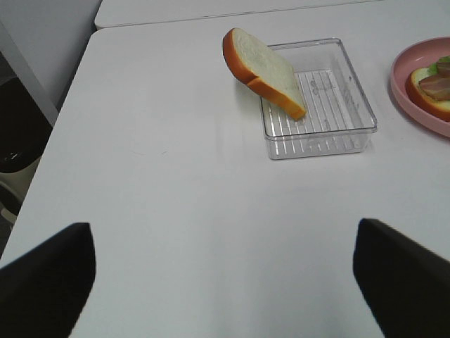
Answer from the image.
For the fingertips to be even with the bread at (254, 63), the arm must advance 35 centimetres.
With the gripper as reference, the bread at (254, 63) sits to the right.
